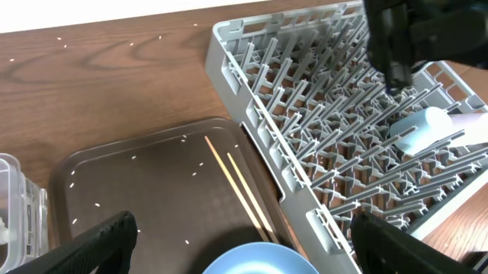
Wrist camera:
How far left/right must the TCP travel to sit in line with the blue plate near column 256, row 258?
15 millimeters right
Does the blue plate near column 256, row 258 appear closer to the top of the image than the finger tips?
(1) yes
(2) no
2
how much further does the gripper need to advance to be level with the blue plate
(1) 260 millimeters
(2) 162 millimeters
2
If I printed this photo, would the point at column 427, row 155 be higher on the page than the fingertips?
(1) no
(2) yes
2
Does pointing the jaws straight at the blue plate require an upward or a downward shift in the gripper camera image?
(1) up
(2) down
2
